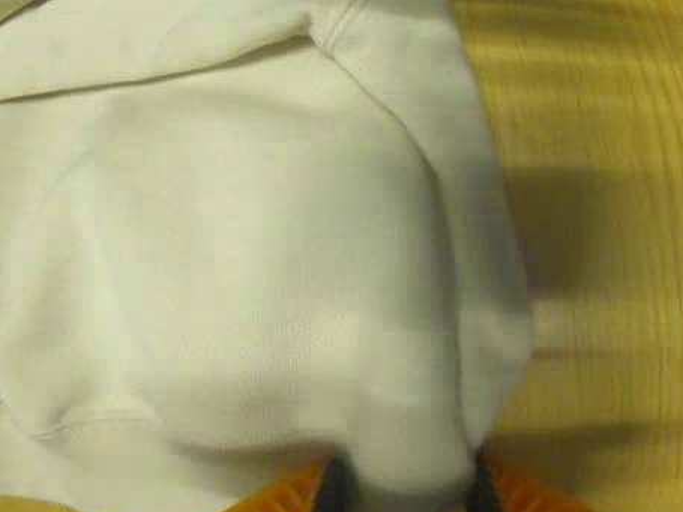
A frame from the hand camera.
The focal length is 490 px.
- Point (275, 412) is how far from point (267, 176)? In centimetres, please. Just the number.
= 7.6
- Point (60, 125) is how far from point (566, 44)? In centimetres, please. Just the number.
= 18.1
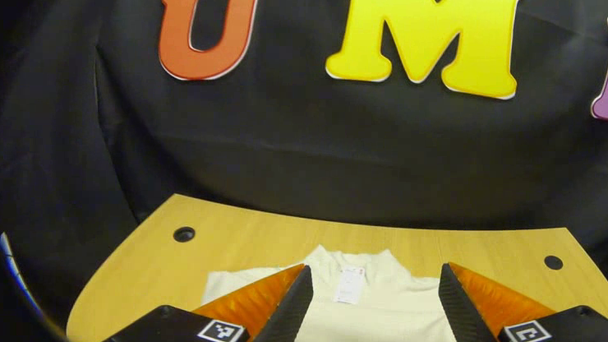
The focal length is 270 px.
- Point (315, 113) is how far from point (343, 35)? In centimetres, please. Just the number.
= 17.7
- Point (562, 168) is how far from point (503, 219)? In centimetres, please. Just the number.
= 21.8
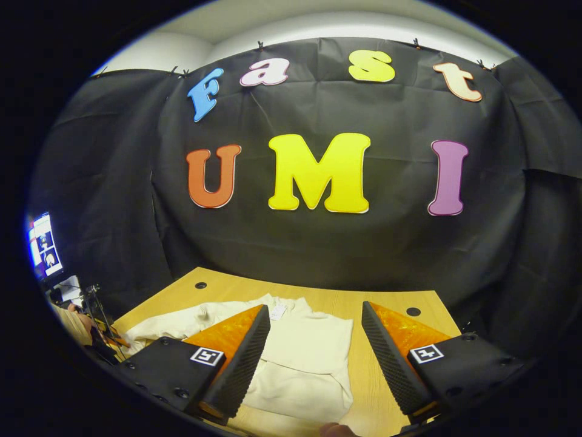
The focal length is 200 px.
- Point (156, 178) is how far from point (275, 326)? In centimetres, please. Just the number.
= 103.0
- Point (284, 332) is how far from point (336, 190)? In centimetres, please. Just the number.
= 55.0
